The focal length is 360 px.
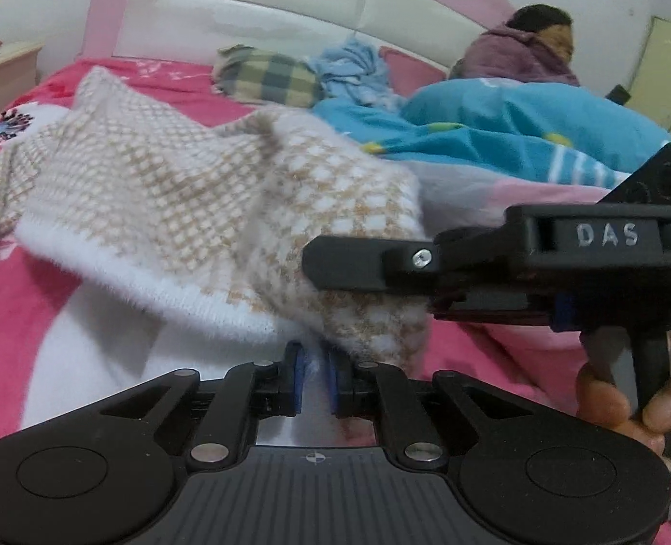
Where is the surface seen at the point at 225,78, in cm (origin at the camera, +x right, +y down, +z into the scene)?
(-23.0, -41.1, 65.6)

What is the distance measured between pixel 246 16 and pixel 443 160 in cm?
74.5

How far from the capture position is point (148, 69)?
25.75 inches

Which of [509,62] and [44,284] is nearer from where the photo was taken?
[44,284]

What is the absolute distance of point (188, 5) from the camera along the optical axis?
666mm

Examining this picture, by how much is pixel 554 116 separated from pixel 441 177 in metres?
0.202

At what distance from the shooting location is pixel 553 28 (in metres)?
0.665

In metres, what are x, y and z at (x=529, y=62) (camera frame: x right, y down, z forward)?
(0.473, -0.495, 0.659)

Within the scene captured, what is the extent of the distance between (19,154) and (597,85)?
1927mm

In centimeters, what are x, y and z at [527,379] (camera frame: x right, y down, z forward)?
(19.8, 11.1, 31.9)

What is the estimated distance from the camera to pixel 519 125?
0.369 meters

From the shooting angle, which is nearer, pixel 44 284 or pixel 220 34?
pixel 44 284

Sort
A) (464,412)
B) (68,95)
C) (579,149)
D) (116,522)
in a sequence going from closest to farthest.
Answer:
(116,522) → (464,412) → (579,149) → (68,95)

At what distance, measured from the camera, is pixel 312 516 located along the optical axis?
0.159 feet

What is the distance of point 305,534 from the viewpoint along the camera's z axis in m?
0.044

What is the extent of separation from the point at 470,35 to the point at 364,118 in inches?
29.81

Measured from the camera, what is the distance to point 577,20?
0.921 meters

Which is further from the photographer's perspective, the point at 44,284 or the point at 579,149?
the point at 579,149

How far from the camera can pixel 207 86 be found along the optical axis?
66.7 centimetres

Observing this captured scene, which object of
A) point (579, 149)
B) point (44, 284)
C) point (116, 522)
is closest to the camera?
point (116, 522)

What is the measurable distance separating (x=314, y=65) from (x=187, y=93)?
301mm

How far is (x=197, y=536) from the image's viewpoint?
41 mm

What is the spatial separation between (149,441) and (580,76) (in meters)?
1.722
